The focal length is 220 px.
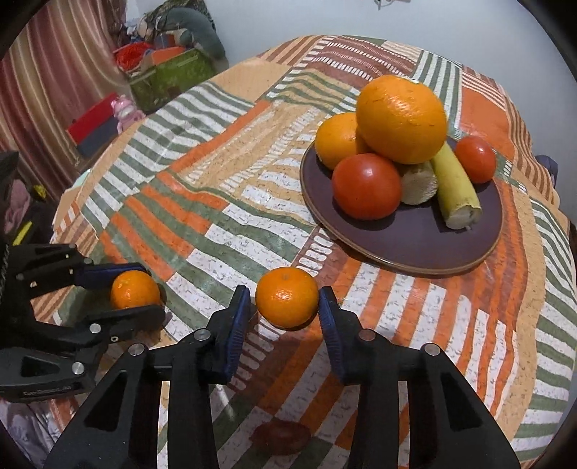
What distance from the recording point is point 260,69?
320mm

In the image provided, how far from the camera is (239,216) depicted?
175 mm

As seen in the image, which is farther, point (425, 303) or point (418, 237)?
point (418, 237)

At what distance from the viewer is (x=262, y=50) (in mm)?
997

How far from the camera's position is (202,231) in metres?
0.172

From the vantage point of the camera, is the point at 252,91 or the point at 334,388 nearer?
the point at 334,388

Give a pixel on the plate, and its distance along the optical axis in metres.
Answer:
[415, 249], 0.131 metres

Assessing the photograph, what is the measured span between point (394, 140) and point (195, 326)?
6.51 inches

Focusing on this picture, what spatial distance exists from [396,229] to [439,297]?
5.9 cm

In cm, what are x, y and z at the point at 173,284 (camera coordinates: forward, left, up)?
(14.4, 7.8, -3.2)

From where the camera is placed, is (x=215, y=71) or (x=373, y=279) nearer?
(x=373, y=279)

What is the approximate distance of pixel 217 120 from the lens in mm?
275

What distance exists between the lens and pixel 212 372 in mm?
61

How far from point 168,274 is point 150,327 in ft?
0.152

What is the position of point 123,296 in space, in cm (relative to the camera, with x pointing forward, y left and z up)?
(11.1, 10.0, -3.6)

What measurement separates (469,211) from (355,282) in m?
0.100

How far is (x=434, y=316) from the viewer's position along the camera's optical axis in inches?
4.11

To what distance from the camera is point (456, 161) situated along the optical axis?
135mm
